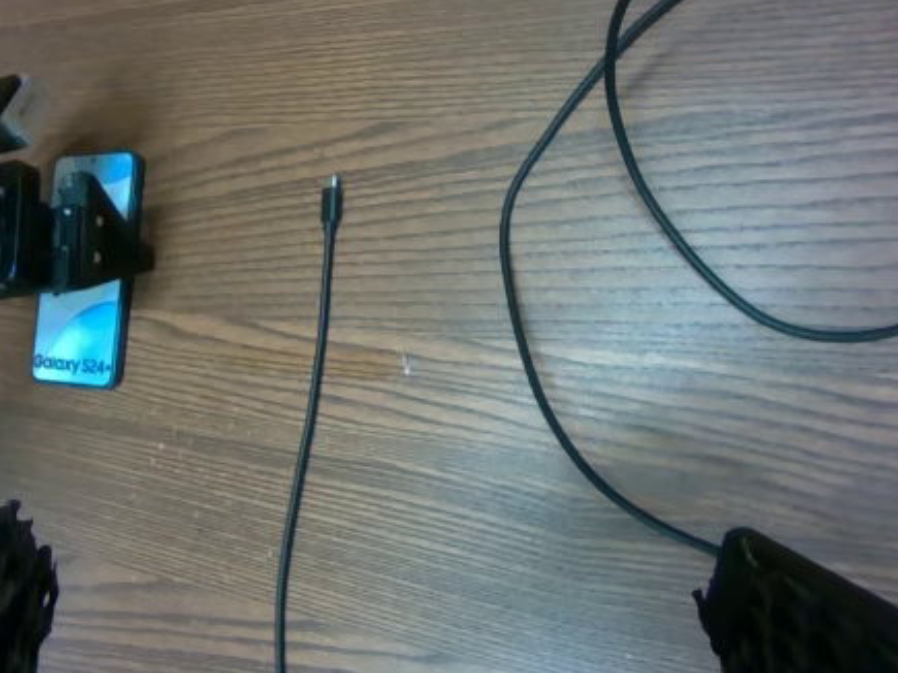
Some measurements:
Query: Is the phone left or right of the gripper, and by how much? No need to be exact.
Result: Left: 20 cm.
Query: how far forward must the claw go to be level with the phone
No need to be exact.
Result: 33 cm.
